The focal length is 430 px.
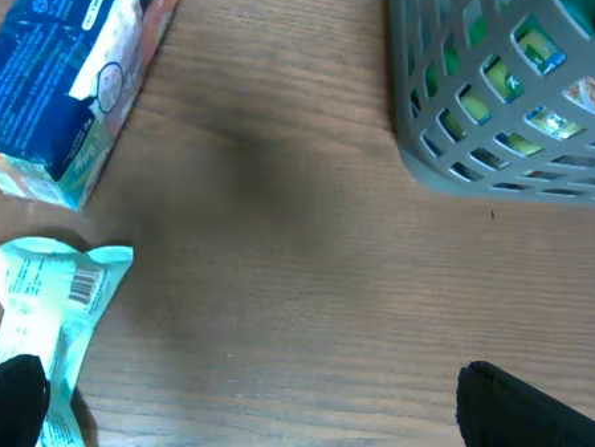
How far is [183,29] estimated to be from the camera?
0.305 m

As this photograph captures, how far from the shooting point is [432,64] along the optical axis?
24.4 cm

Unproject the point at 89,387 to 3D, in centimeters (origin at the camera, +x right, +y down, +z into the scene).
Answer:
(-11.7, 9.3, 22.9)

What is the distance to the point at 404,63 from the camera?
11.41 inches

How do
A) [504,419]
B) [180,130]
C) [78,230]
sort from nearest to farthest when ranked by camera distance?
1. [504,419]
2. [78,230]
3. [180,130]

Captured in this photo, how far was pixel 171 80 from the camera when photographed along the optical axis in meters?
0.292

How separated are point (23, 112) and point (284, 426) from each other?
0.217m

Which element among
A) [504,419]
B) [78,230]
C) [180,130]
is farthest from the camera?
[180,130]

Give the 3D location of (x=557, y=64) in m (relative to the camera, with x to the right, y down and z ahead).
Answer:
(0.097, -0.060, 0.173)

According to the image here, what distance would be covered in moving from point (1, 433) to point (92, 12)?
0.207 m

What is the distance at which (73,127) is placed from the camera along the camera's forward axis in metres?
0.199

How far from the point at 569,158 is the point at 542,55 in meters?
0.070

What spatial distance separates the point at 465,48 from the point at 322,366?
0.188m

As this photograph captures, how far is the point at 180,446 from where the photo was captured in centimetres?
23.3

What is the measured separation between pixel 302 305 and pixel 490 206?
15.8 centimetres

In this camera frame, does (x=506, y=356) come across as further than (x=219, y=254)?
Yes

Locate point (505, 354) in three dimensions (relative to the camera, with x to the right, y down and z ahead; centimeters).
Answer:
(13.5, 8.6, 29.4)

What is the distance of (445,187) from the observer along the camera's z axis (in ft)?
0.991

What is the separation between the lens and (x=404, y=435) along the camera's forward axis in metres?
0.265

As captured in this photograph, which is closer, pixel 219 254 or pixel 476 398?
pixel 476 398

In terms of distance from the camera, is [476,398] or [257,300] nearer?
[476,398]

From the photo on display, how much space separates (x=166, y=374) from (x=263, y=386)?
0.057 meters

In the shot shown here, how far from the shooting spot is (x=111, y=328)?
9.47 inches
